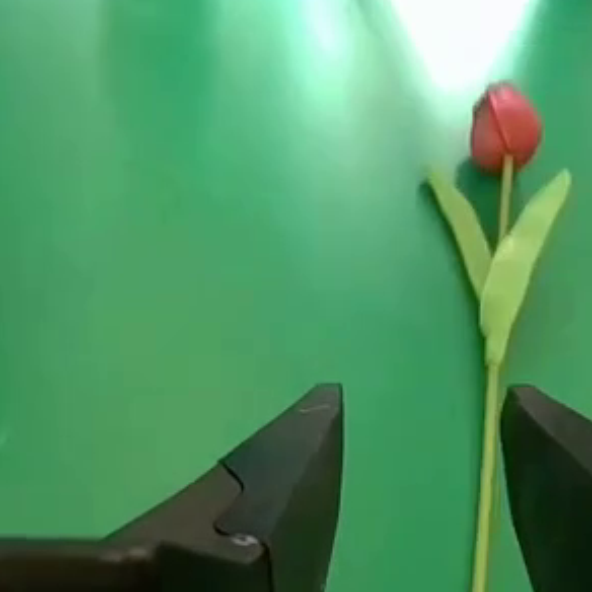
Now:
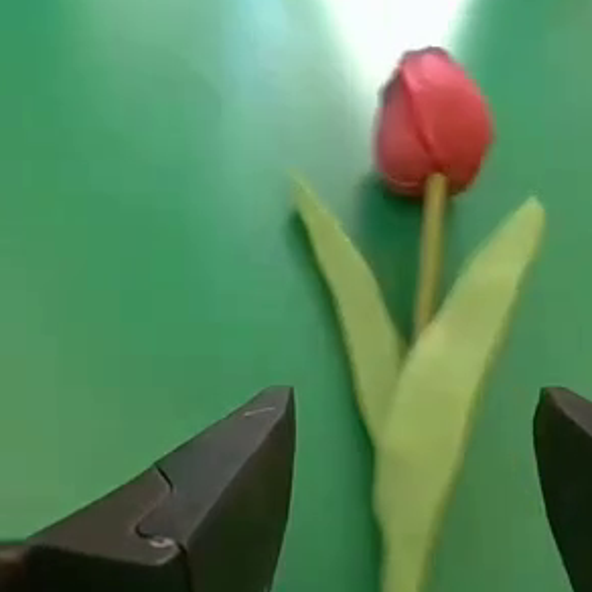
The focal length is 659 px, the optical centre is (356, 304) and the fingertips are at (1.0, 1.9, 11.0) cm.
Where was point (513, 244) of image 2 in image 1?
[553, 195]
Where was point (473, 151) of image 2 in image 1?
[531, 144]
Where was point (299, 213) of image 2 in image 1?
[426, 180]
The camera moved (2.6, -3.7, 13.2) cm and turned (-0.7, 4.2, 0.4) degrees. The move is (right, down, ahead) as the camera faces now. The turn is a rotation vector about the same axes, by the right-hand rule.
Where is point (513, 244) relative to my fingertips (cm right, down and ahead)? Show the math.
In image 1: (553, 195)
Lens distortion: small
Without the rotation = (553, 195) rotated by (0.7, -4.2, -0.4) degrees = (501, 188)
Shift in y = 188 - 244 = -56 px
Pixels from centre = 188 - 304 = -116 px
Depth = (focal length * move down - pixels from centre * move ahead) / shift = (659 * (-3.7) - (-116) * 13.2) / (-56) = (-2438.3 - (-1531.2)) / (-56) = -907.1 / (-56) = 16.2 cm
Right of the camera = (x - centre x) * depth / focal length = (513 - 356) * 16.2 / 659 = 3.9 cm
Down from the camera = (y - centre y) * depth / focal length = (244 - 304) * 16.2 / 659 = -1.5 cm
Offset = (right, down, depth) - fingertips = (3.9, -1.5, 16.2) - (1.0, 1.9, 11.0) = (2.9, -3.4, 5.2) cm
Between the fingers? no
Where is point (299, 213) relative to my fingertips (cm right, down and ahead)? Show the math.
In image 1: (426, 180)
Lens distortion: small
Without the rotation = (426, 180) rotated by (0.7, -4.2, -0.4) degrees = (377, 172)
Shift in x = 377 - 299 = 78 px
Pixels from centre = 377 - 356 = 21 px
Depth = (focal length * move right - pixels from centre * move ahead) / shift = (659 * 2.6 - 21 * 13.2) / 78 = (1713.4 - 277.2) / 78 = 1436.2 / 78 = 18.4 cm
Right of the camera = (x - centre x) * depth / focal length = (299 - 356) * 18.4 / 659 = -1.6 cm
Down from the camera = (y - centre y) * depth / focal length = (213 - 304) * 18.4 / 659 = -2.5 cm
Offset = (right, down, depth) - fingertips = (-1.6, -2.5, 18.4) - (1.0, 1.9, 11.0) = (-2.6, -4.4, 7.4) cm
Between the fingers? no
